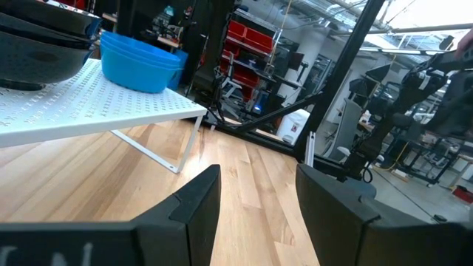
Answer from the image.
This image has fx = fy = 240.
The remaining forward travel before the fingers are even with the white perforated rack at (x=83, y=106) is 14.3 cm.
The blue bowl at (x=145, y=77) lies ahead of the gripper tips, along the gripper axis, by 25.3 cm.
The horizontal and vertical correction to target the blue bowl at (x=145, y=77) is 14.5 cm to the left and 1.6 cm up.
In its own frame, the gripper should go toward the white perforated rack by 17.1 cm to the left and 0.0 cm up.
